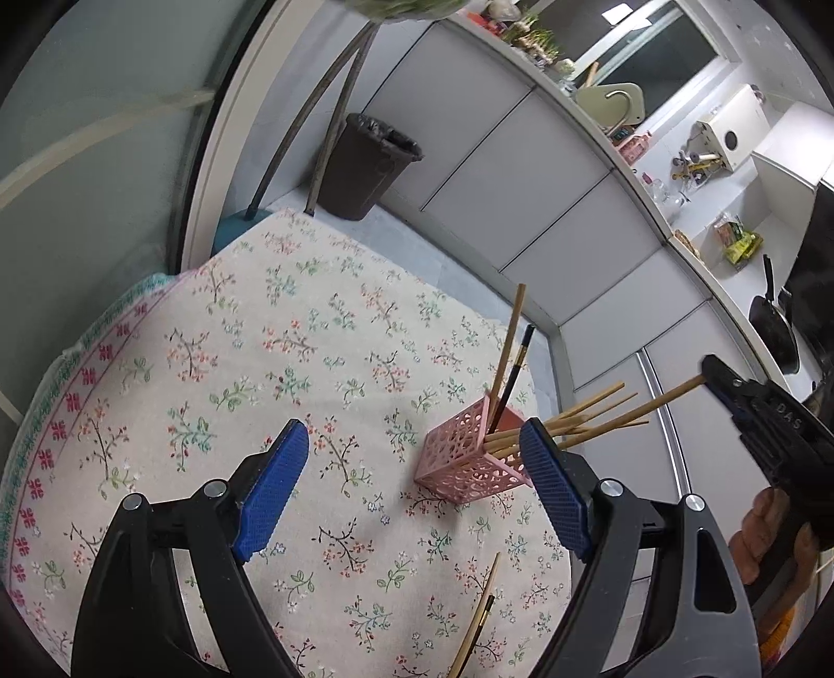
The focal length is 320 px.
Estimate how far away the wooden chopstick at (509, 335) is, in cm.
30.4
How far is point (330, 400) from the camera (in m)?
0.31
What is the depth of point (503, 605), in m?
0.27
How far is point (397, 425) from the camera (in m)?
0.34
